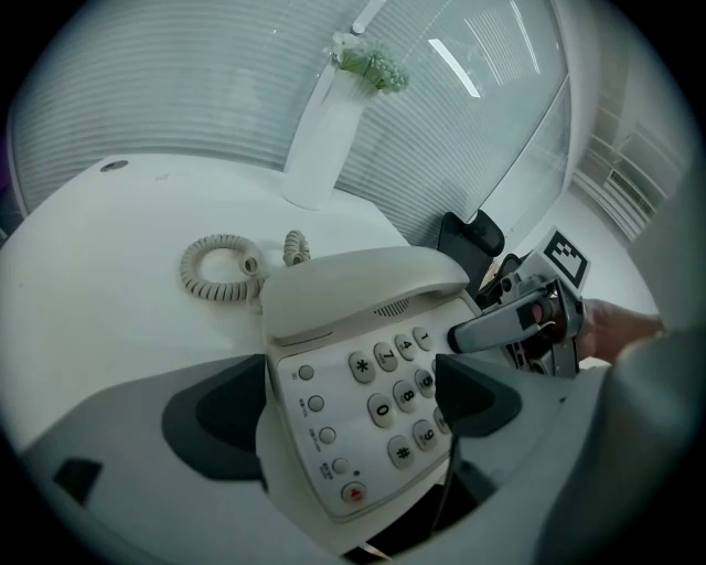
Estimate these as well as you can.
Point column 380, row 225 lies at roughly 412mm from the camera.
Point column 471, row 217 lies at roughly 913mm from the camera.
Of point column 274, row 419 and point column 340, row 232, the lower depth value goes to point column 274, row 419.
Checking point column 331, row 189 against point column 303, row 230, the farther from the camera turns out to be point column 331, row 189.
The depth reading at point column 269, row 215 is 234mm.
